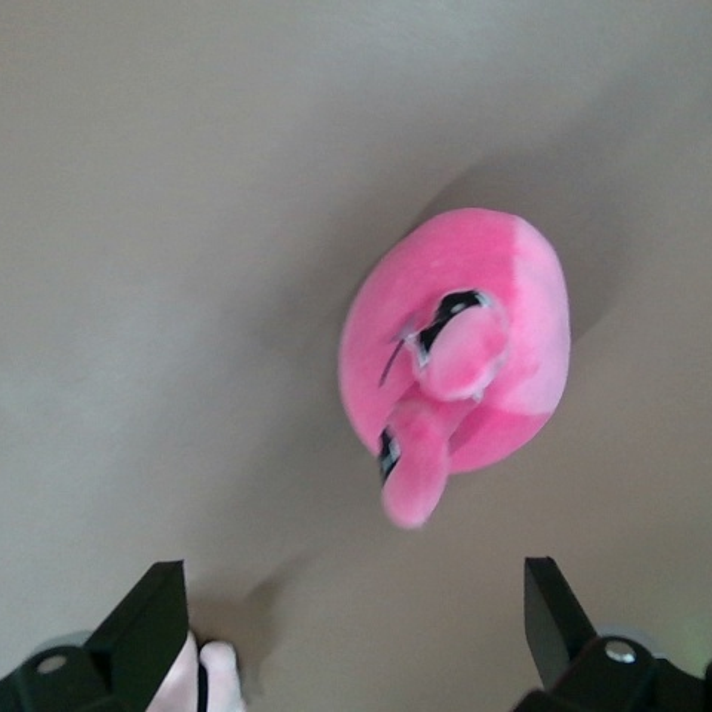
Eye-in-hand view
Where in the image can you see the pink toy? column 457, row 358
